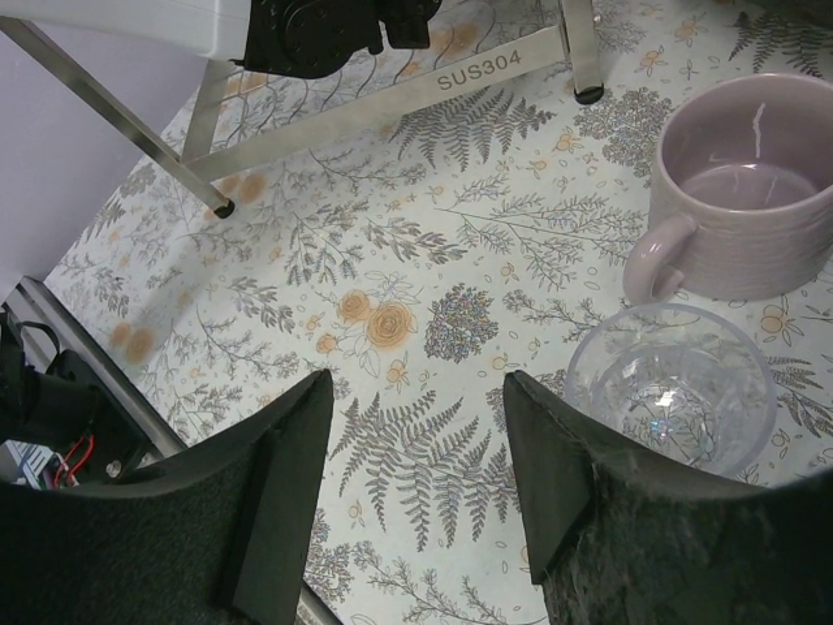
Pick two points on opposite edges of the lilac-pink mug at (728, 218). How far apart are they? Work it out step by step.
True span ~ 12.1 cm
Edge pixels: (728, 81), (728, 298)
Span in the image = 298 - 81 = 217 px
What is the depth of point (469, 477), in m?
0.330
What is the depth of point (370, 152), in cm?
49.6
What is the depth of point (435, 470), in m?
0.340
